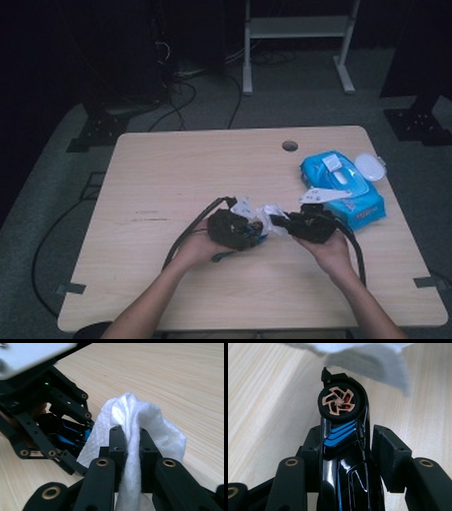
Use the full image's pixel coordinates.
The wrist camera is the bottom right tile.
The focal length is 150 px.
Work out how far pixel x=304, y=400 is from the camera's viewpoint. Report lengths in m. ~0.153 metres.
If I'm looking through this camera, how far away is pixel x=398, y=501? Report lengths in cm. ~12.1 centimetres.
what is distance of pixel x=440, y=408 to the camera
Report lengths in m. ~0.156 metres.
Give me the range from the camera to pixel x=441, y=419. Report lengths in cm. ~15.2 centimetres.
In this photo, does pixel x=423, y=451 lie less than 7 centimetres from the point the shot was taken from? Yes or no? No.
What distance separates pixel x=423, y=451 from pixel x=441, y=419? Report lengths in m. ~0.041 metres.
